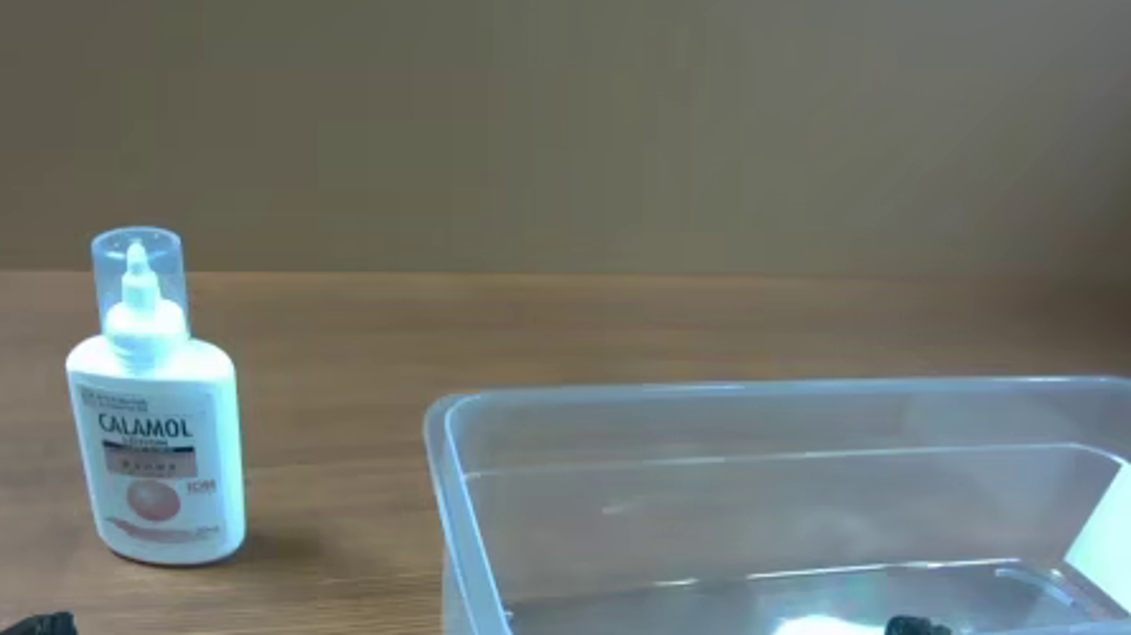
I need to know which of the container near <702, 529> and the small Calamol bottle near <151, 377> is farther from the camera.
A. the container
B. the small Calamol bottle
A.

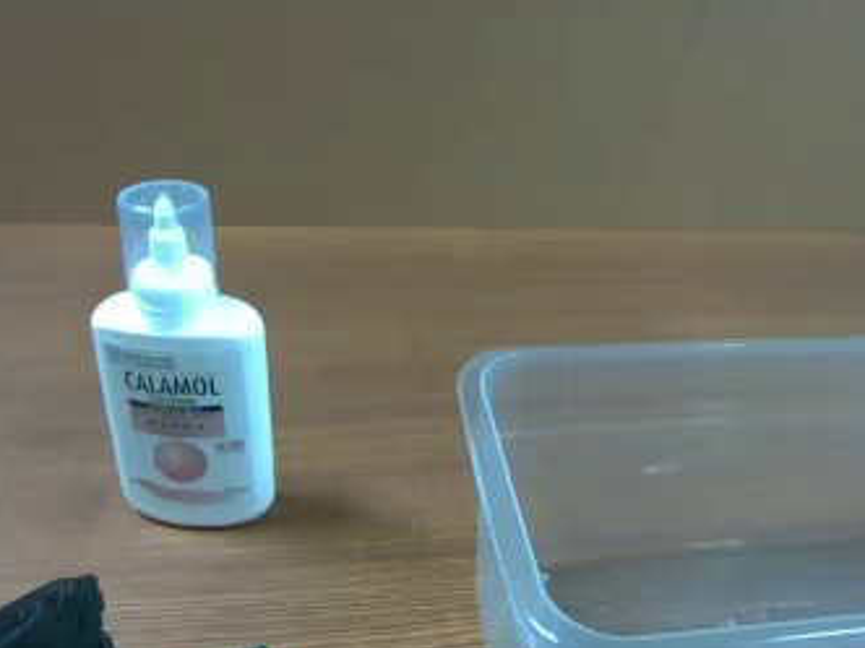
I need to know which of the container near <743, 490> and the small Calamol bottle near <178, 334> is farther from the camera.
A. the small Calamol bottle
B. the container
B.

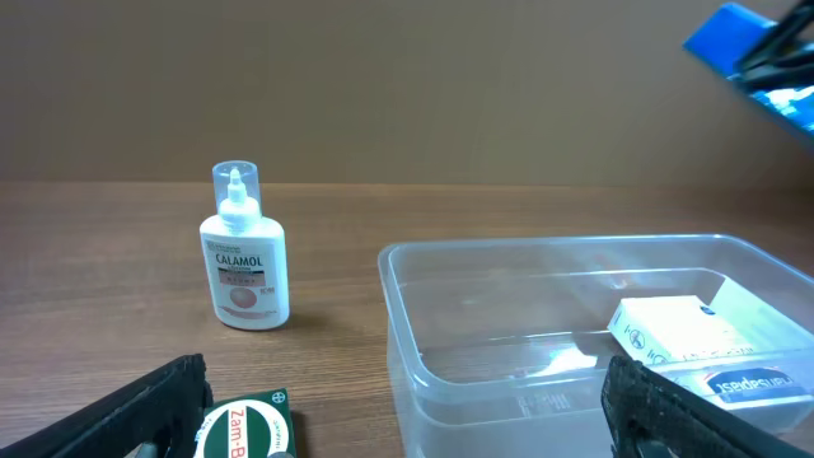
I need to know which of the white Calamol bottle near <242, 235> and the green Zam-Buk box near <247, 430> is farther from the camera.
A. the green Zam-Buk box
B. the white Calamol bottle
B.

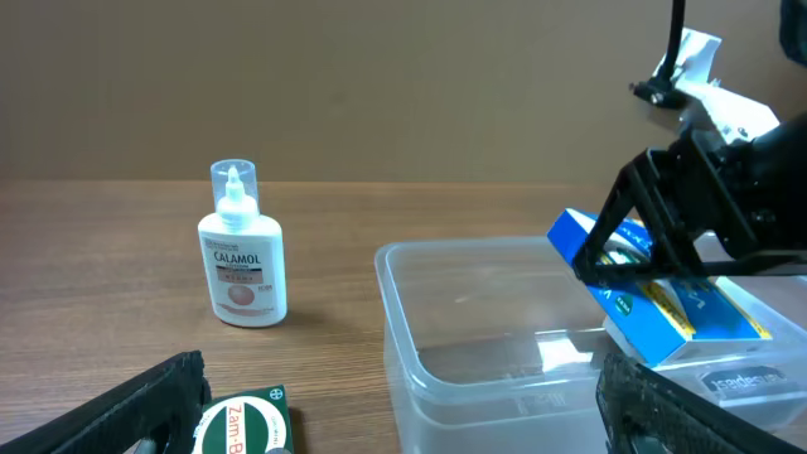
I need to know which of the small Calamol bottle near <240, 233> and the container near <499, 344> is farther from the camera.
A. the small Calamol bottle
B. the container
B.

